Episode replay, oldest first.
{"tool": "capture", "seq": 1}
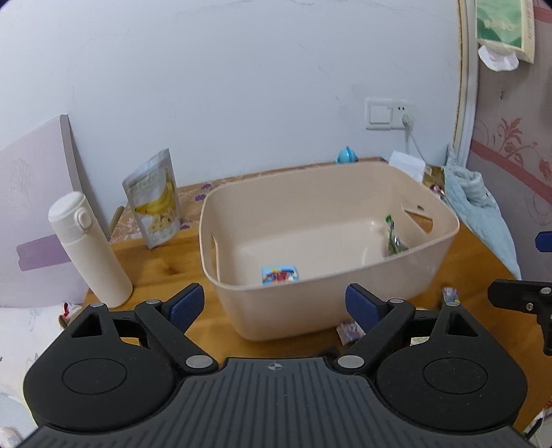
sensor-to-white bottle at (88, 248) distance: 27.0 centimeters.
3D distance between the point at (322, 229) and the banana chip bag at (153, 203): 29.8 centimeters.
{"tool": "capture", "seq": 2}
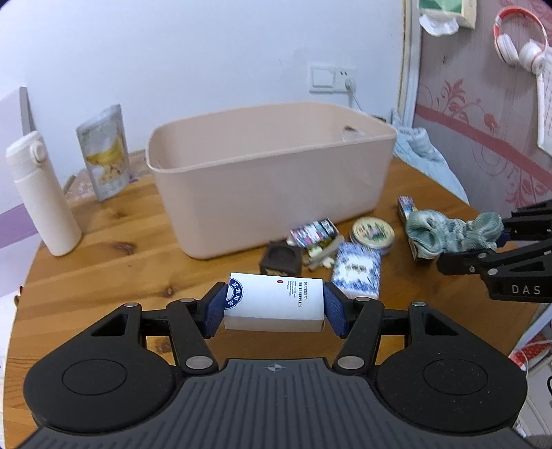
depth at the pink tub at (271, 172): 22.8 centimeters.
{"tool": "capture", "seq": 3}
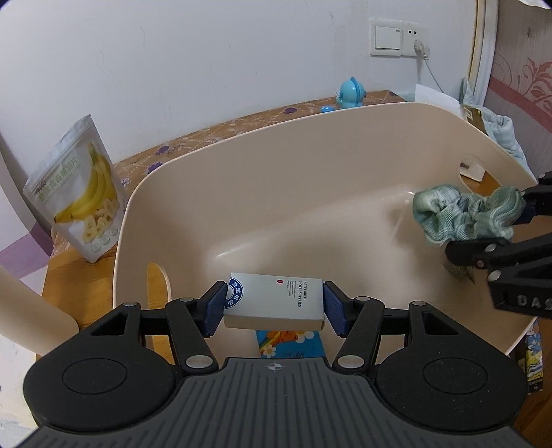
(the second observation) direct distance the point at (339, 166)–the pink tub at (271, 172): 7.4 centimeters.
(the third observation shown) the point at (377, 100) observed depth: 46.4 centimeters.
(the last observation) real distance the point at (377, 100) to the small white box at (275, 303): 49.5 centimeters.
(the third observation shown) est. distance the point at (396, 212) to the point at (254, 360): 25.1 centimeters.
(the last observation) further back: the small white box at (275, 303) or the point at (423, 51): The point at (423, 51).
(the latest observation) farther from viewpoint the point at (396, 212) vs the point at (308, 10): The point at (308, 10).
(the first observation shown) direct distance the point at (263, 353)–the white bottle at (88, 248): 25.9 centimeters.
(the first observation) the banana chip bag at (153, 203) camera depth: 41.9 centimeters.
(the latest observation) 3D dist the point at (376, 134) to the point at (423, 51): 46.1 centimeters.
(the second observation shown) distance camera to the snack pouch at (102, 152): 36.7 centimeters.
